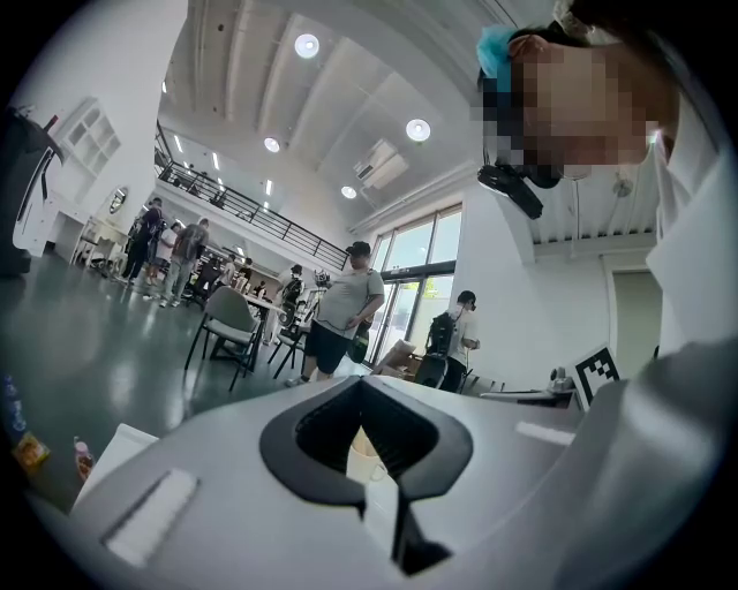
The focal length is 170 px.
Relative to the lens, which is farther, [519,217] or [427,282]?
[427,282]

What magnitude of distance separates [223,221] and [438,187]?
22.946 feet

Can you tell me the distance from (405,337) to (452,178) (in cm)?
431.8

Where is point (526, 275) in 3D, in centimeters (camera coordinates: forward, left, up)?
(210.6, -246.8, 25.5)

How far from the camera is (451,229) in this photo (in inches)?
160.71

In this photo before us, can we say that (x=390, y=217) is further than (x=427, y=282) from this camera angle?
Yes

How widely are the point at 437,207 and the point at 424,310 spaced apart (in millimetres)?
3144

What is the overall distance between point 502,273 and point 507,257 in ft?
1.029

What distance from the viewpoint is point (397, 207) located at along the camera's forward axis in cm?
552.3

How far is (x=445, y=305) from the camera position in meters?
3.372

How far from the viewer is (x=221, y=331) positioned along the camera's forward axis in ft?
4.023

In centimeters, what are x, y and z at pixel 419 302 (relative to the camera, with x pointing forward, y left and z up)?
(396.0, -125.8, -23.1)

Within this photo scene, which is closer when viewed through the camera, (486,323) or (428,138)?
(486,323)

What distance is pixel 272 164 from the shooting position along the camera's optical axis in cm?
548.6

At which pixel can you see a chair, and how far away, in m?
(231,323), 1.155 m

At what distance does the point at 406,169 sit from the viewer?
195.05 inches

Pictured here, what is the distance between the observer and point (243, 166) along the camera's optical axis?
4991mm

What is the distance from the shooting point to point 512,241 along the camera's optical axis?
243.5 centimetres

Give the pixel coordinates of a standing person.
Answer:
(346, 305)
